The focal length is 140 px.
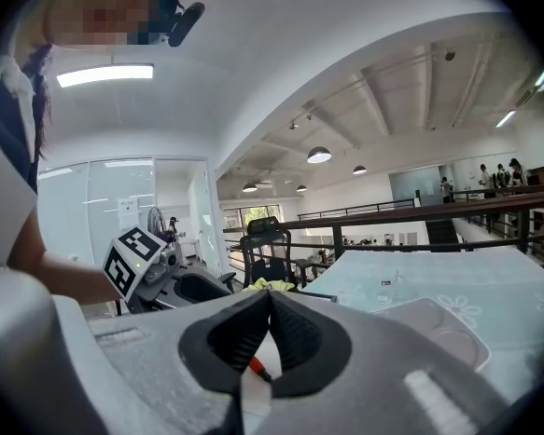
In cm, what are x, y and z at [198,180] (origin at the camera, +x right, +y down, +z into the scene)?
(-156.3, -80.4, 273.2)

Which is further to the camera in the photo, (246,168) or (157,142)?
(246,168)

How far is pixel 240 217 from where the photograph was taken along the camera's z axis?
18.121 feet

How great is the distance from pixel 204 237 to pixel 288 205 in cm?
457.8

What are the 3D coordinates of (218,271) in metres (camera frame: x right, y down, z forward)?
(-1.042, 1.064, 2.543)

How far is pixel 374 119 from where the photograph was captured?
350.9 centimetres

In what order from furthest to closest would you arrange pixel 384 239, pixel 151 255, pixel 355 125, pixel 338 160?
pixel 338 160
pixel 384 239
pixel 355 125
pixel 151 255

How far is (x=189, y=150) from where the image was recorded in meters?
2.24

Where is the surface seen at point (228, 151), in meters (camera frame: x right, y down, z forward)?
(-0.716, -1.098, 2.141)

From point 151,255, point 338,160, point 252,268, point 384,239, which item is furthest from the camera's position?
point 338,160

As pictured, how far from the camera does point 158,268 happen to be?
0.16 metres

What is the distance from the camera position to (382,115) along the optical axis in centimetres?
325.6

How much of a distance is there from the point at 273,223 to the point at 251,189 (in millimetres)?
3828

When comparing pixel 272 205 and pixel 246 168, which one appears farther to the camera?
pixel 272 205

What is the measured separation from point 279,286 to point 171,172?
2875 mm

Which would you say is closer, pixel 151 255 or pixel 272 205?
pixel 151 255

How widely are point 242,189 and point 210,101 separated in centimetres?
353.3

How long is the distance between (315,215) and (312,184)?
1.62 m

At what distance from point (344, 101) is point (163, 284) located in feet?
15.37

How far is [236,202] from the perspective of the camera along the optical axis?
5327 mm

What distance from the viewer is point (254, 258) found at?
4.456 feet

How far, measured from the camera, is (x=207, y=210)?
2570mm

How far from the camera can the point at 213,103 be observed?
7.377 ft
